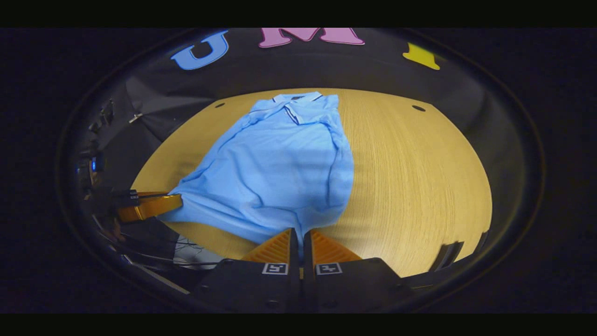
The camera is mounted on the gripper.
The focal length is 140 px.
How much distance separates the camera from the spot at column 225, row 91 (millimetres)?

roughly 576 millimetres

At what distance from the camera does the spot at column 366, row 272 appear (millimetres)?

roughly 55 millimetres

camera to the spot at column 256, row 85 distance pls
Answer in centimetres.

roughly 55.0 centimetres

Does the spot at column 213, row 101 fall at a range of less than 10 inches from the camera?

no

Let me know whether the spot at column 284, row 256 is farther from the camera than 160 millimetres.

no

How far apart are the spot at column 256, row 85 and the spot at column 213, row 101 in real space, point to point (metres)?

roughly 0.360 metres

